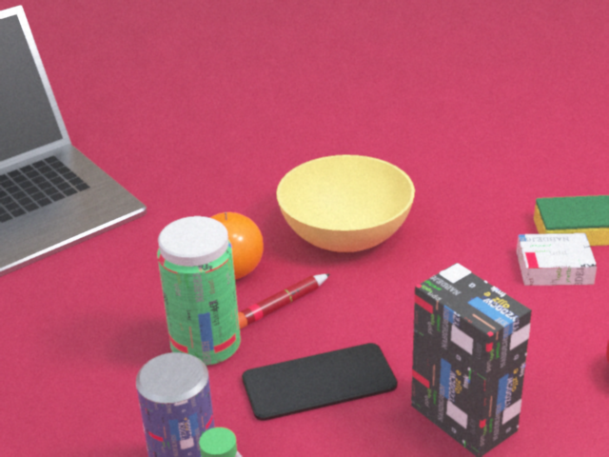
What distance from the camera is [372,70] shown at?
1.70 m

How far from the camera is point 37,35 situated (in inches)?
73.44

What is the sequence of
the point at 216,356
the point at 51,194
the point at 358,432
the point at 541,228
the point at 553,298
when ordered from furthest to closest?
the point at 51,194 → the point at 541,228 → the point at 553,298 → the point at 216,356 → the point at 358,432

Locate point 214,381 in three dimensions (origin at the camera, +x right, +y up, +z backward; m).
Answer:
(-0.096, -0.164, -1.115)

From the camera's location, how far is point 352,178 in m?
1.37

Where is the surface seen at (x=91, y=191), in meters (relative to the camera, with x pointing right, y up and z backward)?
(-0.288, 0.050, -1.410)

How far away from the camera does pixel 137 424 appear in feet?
3.50

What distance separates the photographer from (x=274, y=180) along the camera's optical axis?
144.0cm

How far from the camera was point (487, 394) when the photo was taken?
0.97 metres

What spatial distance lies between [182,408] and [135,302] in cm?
32.2

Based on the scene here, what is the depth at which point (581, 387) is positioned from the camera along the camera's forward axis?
1.09 m

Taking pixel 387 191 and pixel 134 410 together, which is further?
pixel 387 191

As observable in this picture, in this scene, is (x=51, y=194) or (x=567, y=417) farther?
(x=51, y=194)

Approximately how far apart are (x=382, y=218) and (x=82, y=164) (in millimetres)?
442

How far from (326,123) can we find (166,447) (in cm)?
72.5

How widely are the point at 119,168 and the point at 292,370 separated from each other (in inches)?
19.84

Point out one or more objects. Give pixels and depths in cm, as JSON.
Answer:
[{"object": "jar", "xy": [199, 288], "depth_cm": 106.7}, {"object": "phone", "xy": [318, 381], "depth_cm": 109.7}]

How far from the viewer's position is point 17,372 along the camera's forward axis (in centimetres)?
113.7
